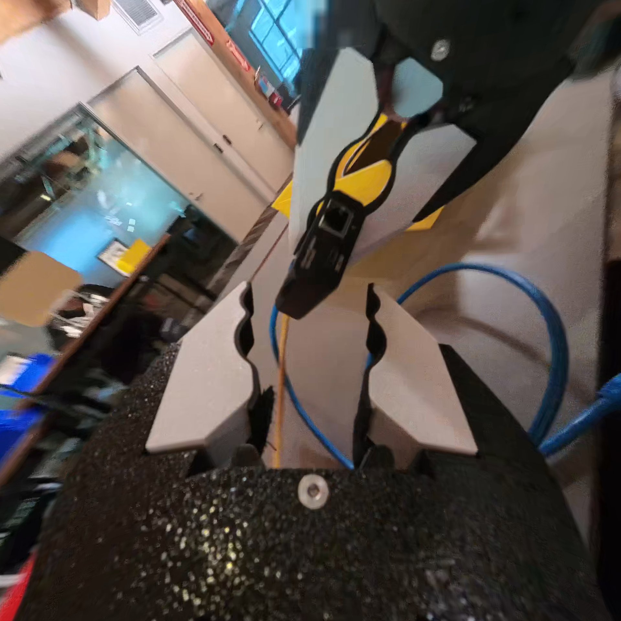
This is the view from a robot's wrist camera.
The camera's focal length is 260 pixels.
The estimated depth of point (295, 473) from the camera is 2 in.
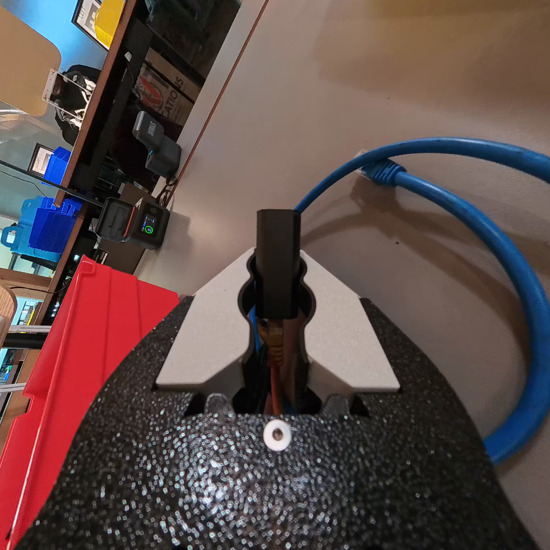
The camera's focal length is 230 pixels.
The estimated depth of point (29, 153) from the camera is 107 in.
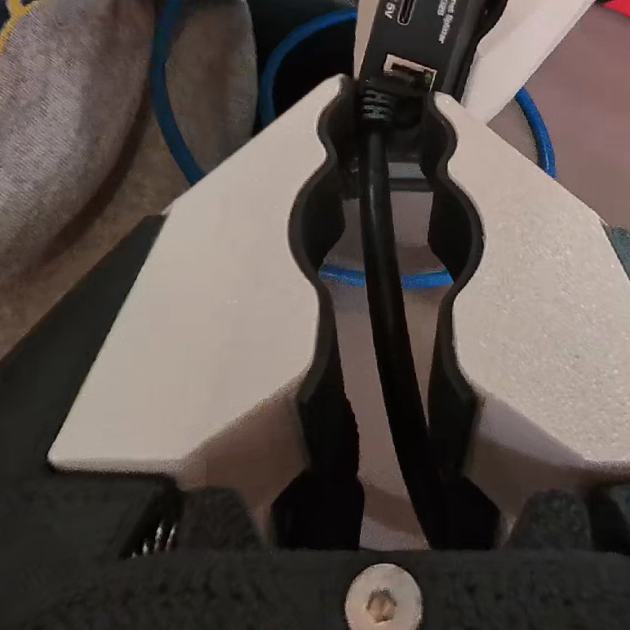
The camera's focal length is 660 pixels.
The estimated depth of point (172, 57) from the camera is 12 in.
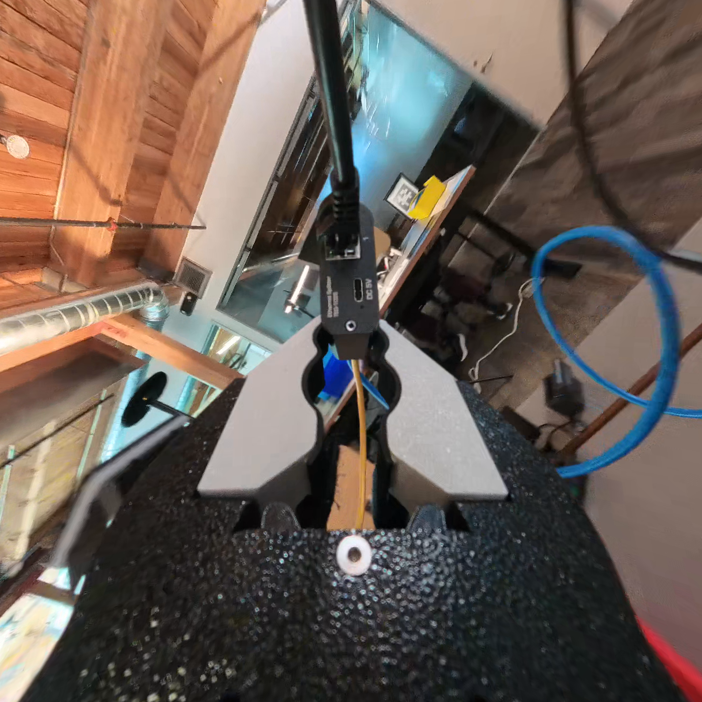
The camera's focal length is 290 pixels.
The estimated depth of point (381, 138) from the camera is 132 in.
